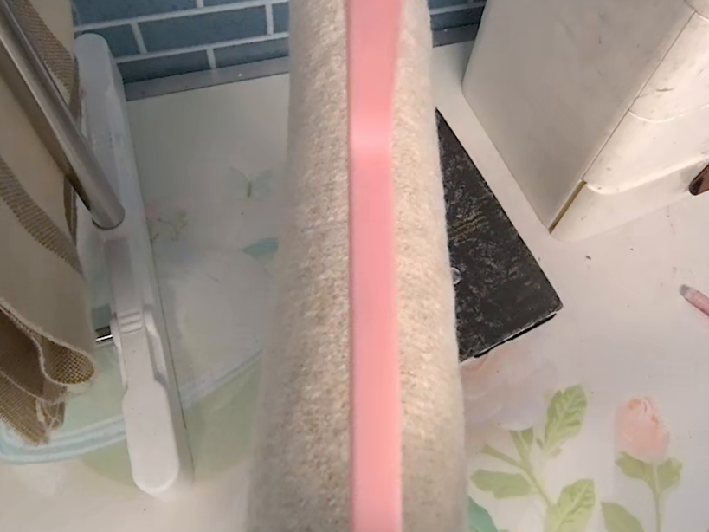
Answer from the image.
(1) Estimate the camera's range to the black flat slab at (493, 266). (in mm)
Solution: 489 millimetres
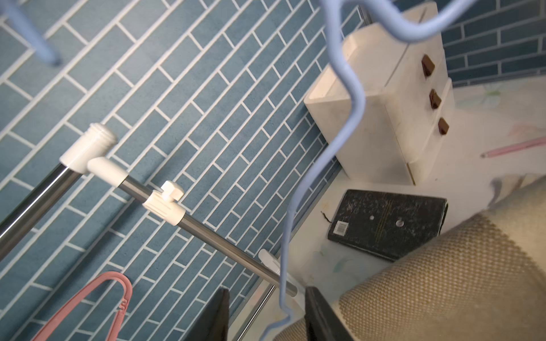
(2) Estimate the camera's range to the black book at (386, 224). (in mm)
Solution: 430 millimetres
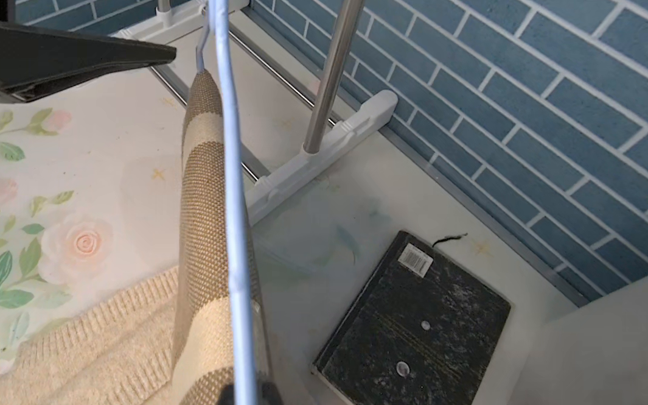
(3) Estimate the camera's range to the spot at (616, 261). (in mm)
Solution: 595 millimetres
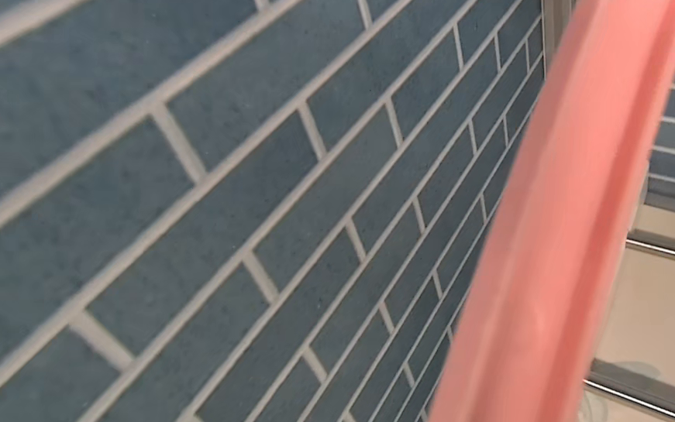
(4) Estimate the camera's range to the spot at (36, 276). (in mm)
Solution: 217 millimetres
